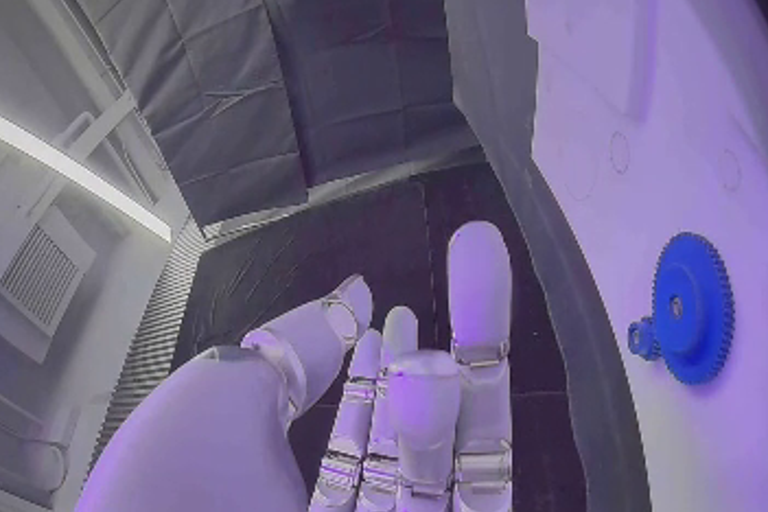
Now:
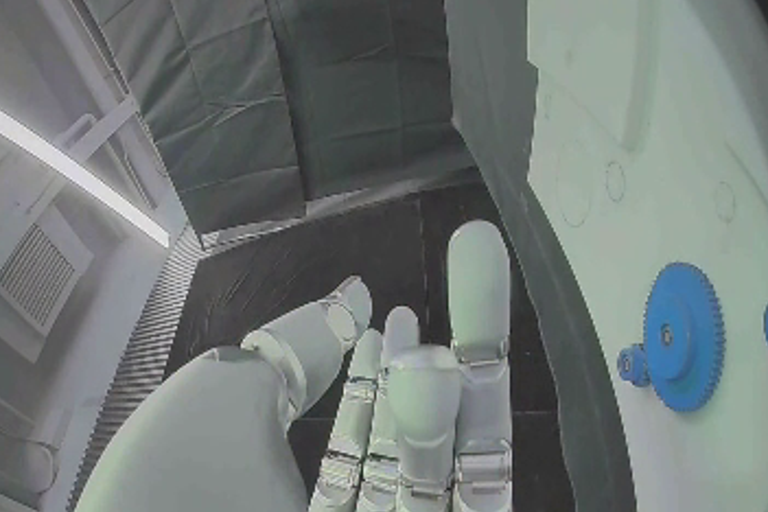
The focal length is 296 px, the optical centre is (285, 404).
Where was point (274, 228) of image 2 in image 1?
[276, 216]
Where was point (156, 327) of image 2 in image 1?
[161, 321]
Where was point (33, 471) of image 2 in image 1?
[44, 470]
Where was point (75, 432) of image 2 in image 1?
[84, 429]
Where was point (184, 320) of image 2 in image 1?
[189, 313]
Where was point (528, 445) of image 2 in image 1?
[536, 425]
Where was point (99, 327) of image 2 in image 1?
[104, 324]
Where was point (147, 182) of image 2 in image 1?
[147, 177]
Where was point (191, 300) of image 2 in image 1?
[195, 293]
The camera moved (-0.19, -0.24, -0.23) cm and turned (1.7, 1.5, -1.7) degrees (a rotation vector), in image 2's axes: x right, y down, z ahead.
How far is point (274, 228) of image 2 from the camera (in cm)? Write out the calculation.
In image 1: (276, 216)
Lens distortion: too large to triangulate
Estimated depth: about 132.9 cm
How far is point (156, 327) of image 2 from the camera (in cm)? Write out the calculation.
In image 1: (161, 321)
Lens distortion: too large to triangulate
Estimated depth: about 141.7 cm
